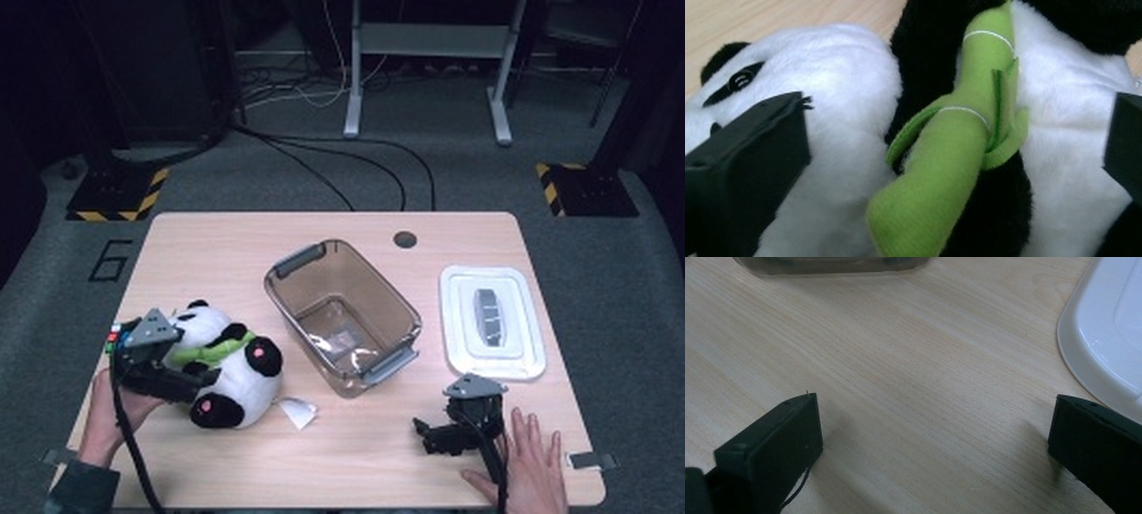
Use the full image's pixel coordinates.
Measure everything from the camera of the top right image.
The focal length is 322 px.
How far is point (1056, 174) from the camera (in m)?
0.103
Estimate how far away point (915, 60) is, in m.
0.132
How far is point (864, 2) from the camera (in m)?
0.281
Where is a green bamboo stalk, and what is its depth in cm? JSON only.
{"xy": [963, 133], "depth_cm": 8.2}
